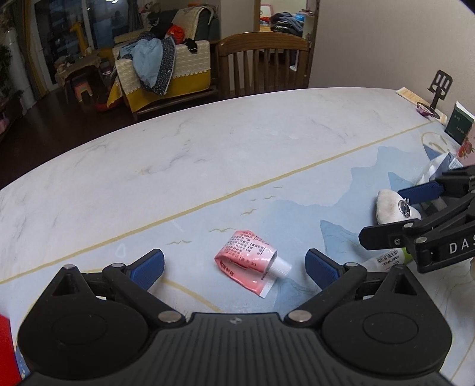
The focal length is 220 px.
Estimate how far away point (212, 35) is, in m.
1.411
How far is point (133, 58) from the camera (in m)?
1.150
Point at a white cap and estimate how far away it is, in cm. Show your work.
Location: (279, 268)
Edge pixels: (275, 276), (284, 260)
Size in the image = √((284 − 275)² + (276 − 260)²) = 18 px
Actual size ≈ 1.2 cm
Distance = focal length × actual size ÷ size in the image = 220 × 1.2 ÷ 18 = 14.7 cm
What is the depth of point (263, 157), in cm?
24.3
